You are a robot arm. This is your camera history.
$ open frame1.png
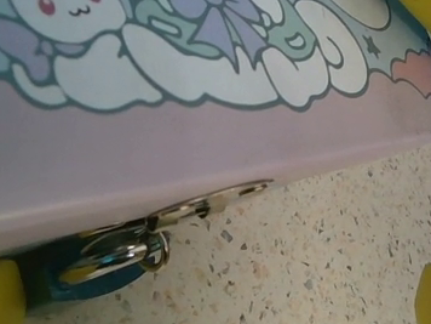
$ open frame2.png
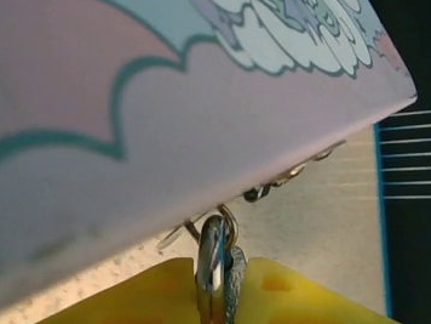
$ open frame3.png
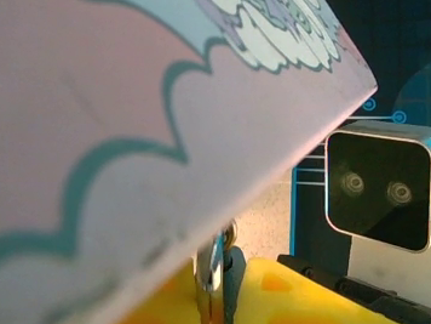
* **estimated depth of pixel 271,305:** 7 cm
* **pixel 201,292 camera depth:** 8 cm
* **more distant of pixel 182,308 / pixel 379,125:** Pixel 379,125
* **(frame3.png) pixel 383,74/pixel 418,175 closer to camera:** Pixel 418,175
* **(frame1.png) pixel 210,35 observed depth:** 6 cm
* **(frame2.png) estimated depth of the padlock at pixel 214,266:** 8 cm
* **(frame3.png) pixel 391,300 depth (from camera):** 17 cm
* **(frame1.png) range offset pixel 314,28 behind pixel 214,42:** 2 cm
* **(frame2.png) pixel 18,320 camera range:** 15 cm
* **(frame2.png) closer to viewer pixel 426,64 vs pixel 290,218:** Pixel 290,218
